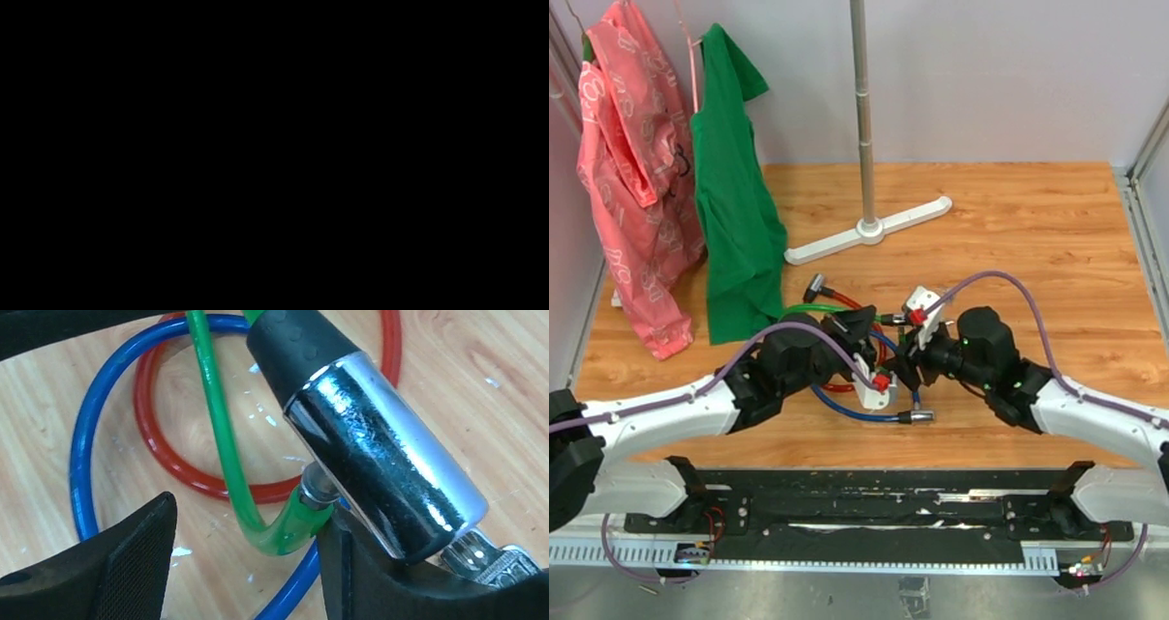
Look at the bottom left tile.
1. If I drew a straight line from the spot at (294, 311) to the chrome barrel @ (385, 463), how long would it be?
A string stretched from the spot at (294, 311) to the chrome barrel @ (385, 463) would measure 3.6 centimeters.
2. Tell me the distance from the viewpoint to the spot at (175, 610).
The range from the camera to the spot at (175, 610) is 24.0 centimeters.
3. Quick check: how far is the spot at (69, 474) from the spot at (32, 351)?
The estimated distance from the spot at (32, 351) to the spot at (69, 474) is 11.3 centimeters.
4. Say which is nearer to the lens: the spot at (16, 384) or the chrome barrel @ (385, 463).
Comparing how far the spot at (16, 384) and the chrome barrel @ (385, 463) are from the camera, the nearer is the chrome barrel @ (385, 463).
